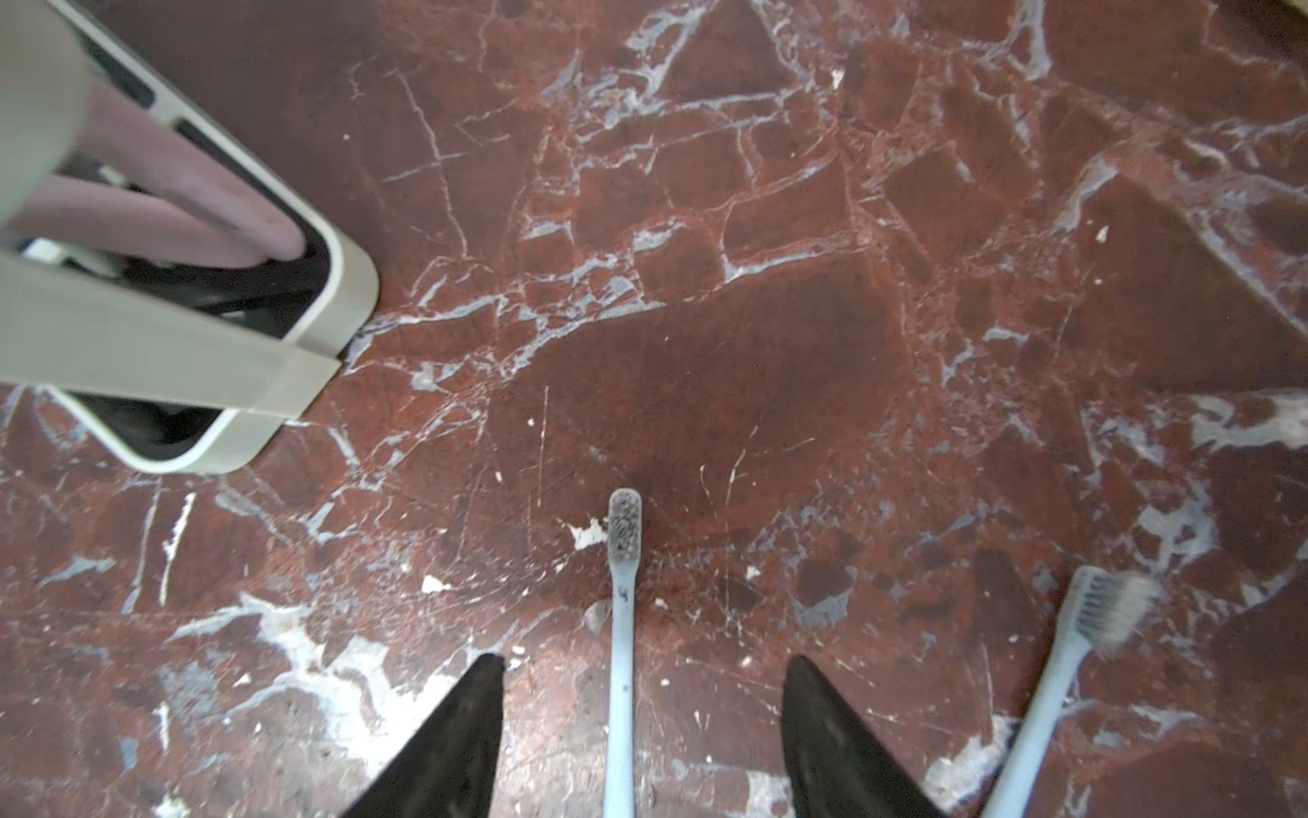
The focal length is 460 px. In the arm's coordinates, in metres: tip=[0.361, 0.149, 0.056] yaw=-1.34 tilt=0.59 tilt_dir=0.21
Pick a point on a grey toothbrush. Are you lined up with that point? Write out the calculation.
Grey toothbrush: pixel (624, 501)
Going straight down, the gripper lands at: (638, 611)
Error right in the image ~ -0.004 m
Error up in the image ~ 0.031 m
Image right, in the arm's axes = (cos(yaw), sin(yaw)) = (cos(-1.34), sin(-1.34)) = (0.229, -0.973)
Image up, in the arm's axes = (-sin(yaw), cos(yaw)) = (0.973, 0.229)
Move = error right * image right + error up * image up = -0.004 * (0.229, -0.973) + 0.031 * (0.973, 0.229) = (0.029, 0.011) m
Target = tip + move = (0.361, 0.149) + (0.029, 0.011) = (0.390, 0.160) m
Distance to move = sqrt(0.029**2 + 0.011**2) = 0.031 m
Lined up (within 0.02 m)? 0.031 >= 0.02, so no
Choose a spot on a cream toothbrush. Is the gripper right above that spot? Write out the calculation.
Cream toothbrush: pixel (1106, 603)
Going straight down, the gripper lands at: (638, 611)
Error right in the image ~ 0.137 m
Error up in the image ~ 0.005 m
Image right, in the arm's axes = (cos(yaw), sin(yaw)) = (cos(-1.34), sin(-1.34)) = (0.229, -0.973)
Image up, in the arm's axes = (-sin(yaw), cos(yaw)) = (0.973, 0.229)
Move = error right * image right + error up * image up = 0.137 * (0.229, -0.973) + 0.005 * (0.973, 0.229) = (0.036, -0.132) m
Target = tip + move = (0.361, 0.149) + (0.036, -0.132) = (0.397, 0.017) m
Distance to move = sqrt(0.036**2 + (-0.132)**2) = 0.137 m
Lined up (within 0.02 m)? 0.137 >= 0.02, so no
